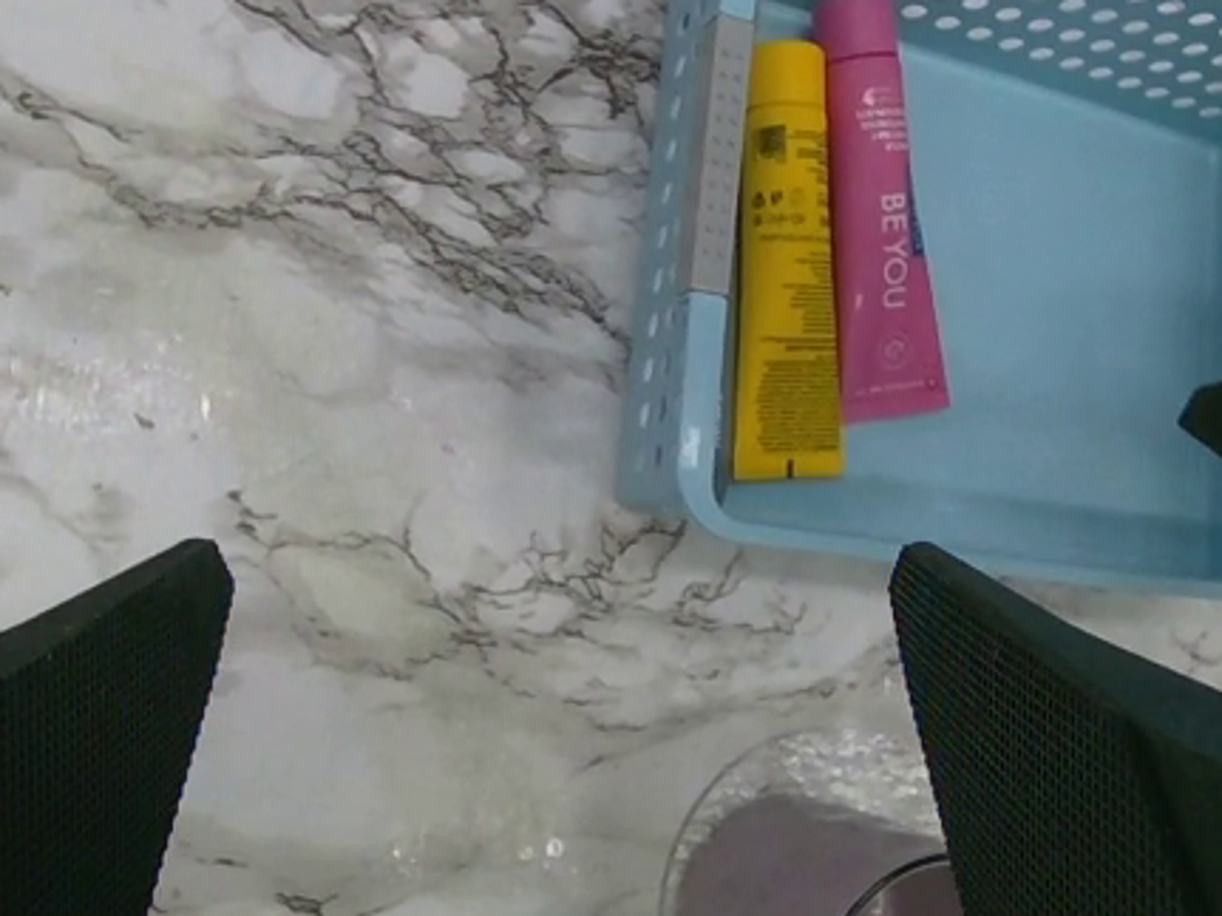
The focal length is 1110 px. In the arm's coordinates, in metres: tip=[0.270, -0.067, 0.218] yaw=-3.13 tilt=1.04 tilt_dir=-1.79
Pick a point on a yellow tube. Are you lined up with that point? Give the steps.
Yellow tube: pixel (789, 429)
Where the gripper would land if lowered vertically: (338, 568)
Offset right in the image ≈ 0.150 m
Offset up in the image ≈ 0.047 m
Image right, in the arm's axes = (cos(yaw), sin(yaw)) = (cos(-3.13), sin(-3.13)) = (-1.000, -0.012)
Image up, in the arm's axes = (-sin(yaw), cos(yaw)) = (0.012, -1.000)
Move = offset right × image right + offset up × image up = 0.150 × (-1.000, -0.012) + 0.047 × (0.012, -1.000) = (-0.149, -0.049) m
Target = tip + move = (0.270, -0.067) + (-0.149, -0.049) = (0.121, -0.116) m
Distance to move = √((-0.149)² + (-0.049)²) = 0.157 m
Lined up (within 0.02 m)? 0.157 ≥ 0.02, so no
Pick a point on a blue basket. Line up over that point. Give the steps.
Blue basket: pixel (1149, 146)
Where the gripper would land if lowered vertically: (338, 568)
Offset right in the image ≈ 0.333 m
Offset up in the image ≈ 0.178 m
Image right, in the arm's axes = (cos(yaw), sin(yaw)) = (cos(-3.13), sin(-3.13)) = (-1.000, -0.012)
Image up, in the arm's axes = (-sin(yaw), cos(yaw)) = (0.012, -1.000)
Move = offset right × image right + offset up × image up = 0.333 × (-1.000, -0.012) + 0.178 × (0.012, -1.000) = (-0.331, -0.182) m
Target = tip + move = (0.270, -0.067) + (-0.331, -0.182) = (-0.061, -0.249) m
Distance to move = √((-0.331)² + (-0.182)²) = 0.378 m
Lined up already (within 0.02 m)? 0.378 ≥ 0.02, so no
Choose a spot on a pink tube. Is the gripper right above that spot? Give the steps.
Pink tube: pixel (891, 358)
Where the gripper would land if lowered vertically: (338, 568)
Offset right in the image ≈ 0.192 m
Offset up in the image ≈ 0.075 m
Image right, in the arm's axes = (cos(yaw), sin(yaw)) = (cos(-3.13), sin(-3.13)) = (-1.000, -0.012)
Image up, in the arm's axes = (-sin(yaw), cos(yaw)) = (0.012, -1.000)
Move = offset right × image right + offset up × image up = 0.192 × (-1.000, -0.012) + 0.075 × (0.012, -1.000) = (-0.191, -0.077) m
Target = tip + move = (0.270, -0.067) + (-0.191, -0.077) = (0.079, -0.144) m
Distance to move = √((-0.191)² + (-0.077)²) = 0.206 m
Lined up (within 0.02 m)? 0.206 ≥ 0.02, so no
